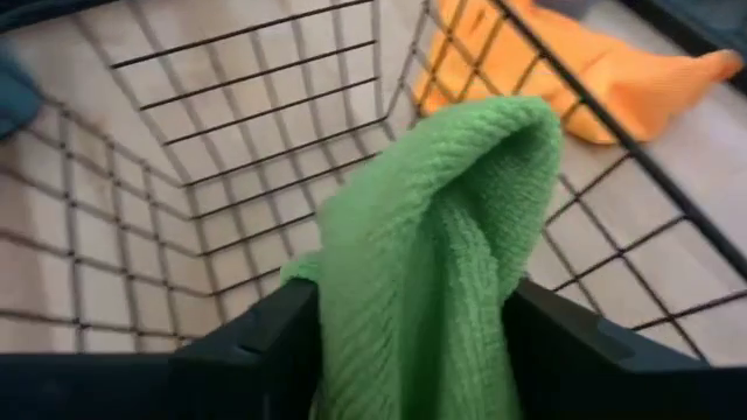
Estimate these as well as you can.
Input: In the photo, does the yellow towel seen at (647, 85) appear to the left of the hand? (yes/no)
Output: no
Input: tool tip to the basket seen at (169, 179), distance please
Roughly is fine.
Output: The gap is 22 centimetres.
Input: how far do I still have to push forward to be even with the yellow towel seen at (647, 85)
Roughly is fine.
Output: 19 centimetres in the pointing direction.
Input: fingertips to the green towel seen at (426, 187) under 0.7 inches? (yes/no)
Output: no
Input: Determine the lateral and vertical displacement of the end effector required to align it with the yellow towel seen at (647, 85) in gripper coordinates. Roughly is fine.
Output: You'd move 18 centimetres right and 5 centimetres up.
